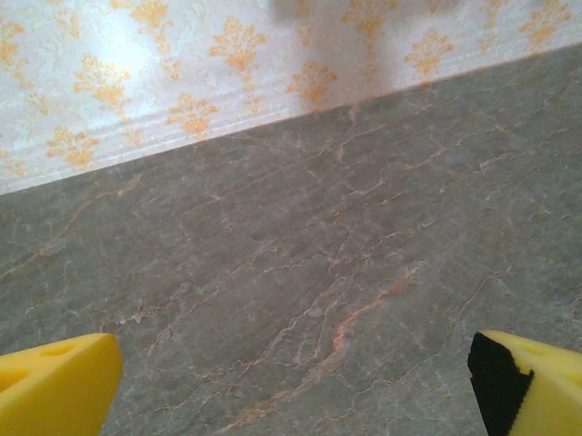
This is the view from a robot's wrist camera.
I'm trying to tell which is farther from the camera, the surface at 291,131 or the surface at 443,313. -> The surface at 291,131
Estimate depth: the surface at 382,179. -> About 34.8 cm
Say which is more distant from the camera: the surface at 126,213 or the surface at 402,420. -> The surface at 126,213
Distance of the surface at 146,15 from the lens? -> About 33.1 cm
